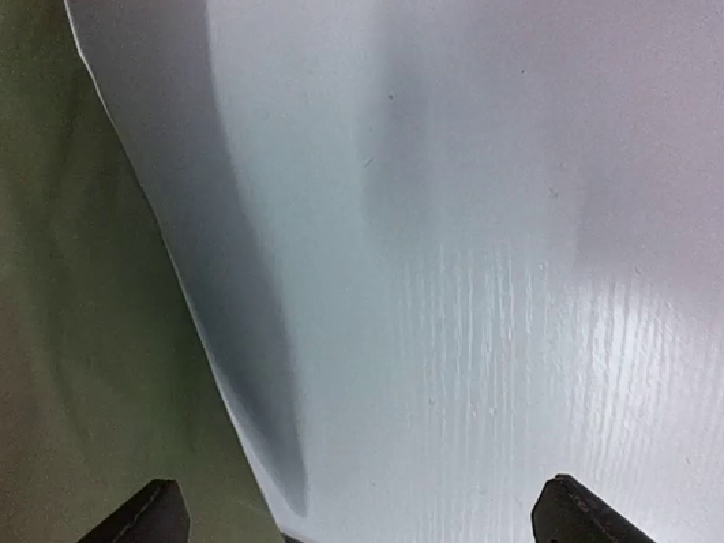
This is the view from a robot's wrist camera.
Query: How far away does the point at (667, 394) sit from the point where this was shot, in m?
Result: Roughly 0.141 m.
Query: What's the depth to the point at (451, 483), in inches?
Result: Roughly 8.2 in.
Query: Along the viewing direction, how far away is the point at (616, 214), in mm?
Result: Roughly 134 mm.
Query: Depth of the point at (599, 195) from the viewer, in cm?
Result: Roughly 13.5 cm.
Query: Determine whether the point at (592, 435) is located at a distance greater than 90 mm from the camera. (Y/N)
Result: Y.
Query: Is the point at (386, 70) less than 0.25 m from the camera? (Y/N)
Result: Y.
